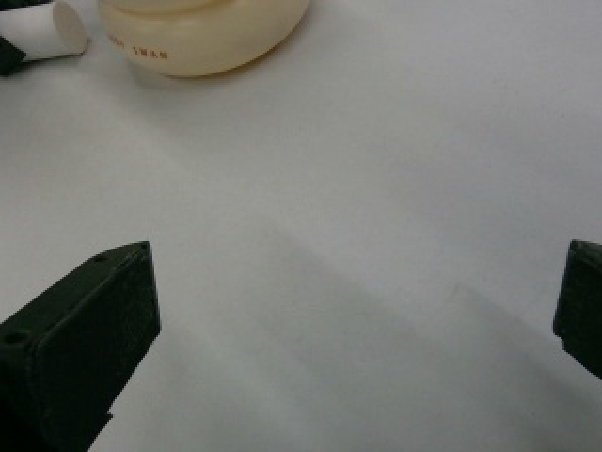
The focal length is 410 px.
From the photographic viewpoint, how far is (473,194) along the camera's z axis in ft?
0.452

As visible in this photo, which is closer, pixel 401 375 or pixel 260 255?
pixel 401 375

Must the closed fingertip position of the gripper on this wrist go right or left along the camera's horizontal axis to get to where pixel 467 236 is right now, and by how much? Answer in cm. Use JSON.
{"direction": "right", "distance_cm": 4.1}

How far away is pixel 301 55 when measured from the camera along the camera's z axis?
18.9cm

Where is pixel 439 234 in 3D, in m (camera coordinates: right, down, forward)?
(0.046, 0.003, 0.133)

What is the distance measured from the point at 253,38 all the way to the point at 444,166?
0.317 feet

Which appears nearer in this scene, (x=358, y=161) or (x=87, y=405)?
(x=87, y=405)

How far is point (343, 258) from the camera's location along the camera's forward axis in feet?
0.443

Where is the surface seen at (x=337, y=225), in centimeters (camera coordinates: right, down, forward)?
(1.3, 0.0, 14.2)

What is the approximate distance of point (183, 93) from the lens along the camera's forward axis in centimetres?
19.1

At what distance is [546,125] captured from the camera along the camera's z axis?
146mm

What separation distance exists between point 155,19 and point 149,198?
7.2 centimetres

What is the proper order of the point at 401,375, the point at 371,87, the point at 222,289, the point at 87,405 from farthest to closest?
the point at 371,87 → the point at 222,289 → the point at 401,375 → the point at 87,405

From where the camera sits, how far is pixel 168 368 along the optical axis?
0.421ft

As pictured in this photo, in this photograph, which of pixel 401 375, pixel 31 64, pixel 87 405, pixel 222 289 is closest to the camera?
pixel 87 405

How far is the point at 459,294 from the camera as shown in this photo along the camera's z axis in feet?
0.401

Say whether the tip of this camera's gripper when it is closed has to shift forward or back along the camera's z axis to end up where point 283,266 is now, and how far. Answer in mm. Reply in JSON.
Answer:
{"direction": "forward", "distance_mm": 26}

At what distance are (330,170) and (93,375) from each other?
107mm

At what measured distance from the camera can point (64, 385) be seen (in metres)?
0.063

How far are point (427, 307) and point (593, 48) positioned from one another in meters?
0.132

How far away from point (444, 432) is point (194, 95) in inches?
6.52

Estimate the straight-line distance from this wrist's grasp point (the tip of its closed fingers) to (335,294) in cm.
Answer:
2.4

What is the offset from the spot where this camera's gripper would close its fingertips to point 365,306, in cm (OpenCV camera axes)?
(0.7, 1.8, 1.4)

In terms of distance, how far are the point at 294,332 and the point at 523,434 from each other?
67 millimetres

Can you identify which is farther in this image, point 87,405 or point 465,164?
point 465,164

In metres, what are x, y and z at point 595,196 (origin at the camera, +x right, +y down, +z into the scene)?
(0.096, -0.010, 0.129)

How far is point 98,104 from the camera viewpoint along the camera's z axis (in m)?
0.198
